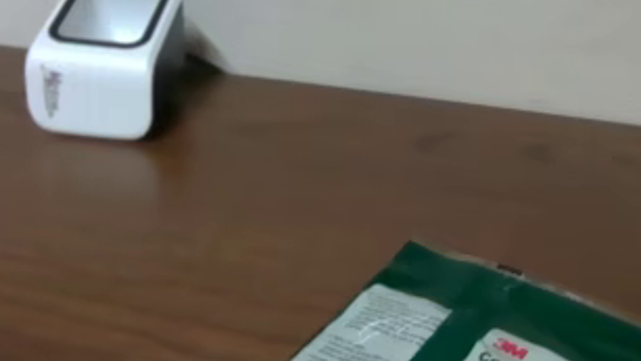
**Question:** Quick one: depth of the spot at pixel 337,278?
**Answer:** 38.6 centimeters

**Question:** Work out whether the spot at pixel 143,84 or the spot at pixel 224,1 is the more distant one.
**Answer:** the spot at pixel 224,1

**Question:** Would you say the spot at pixel 355,272 sits under 24 centimeters away from the camera? Return a boolean.
**Answer:** false

**Question:** Looking at this photo, what's the depth of the spot at pixel 362,46?
**Answer:** 60.7 centimeters

**Question:** Find the distance between the spot at pixel 174,241 and the camera.
**Answer:** 41.1 centimeters

**Question:** Work out how far the spot at pixel 220,286 is from the camera's viewpoint.
**Answer:** 37.6 centimeters

**Question:** Let me check the distance from the spot at pixel 355,272 to the spot at pixel 220,286.
**Answer:** 7.6 centimeters

**Question:** Calculate the distance from the spot at pixel 174,241 to the spot at pixel 224,1.
**Answer:** 27.7 centimeters

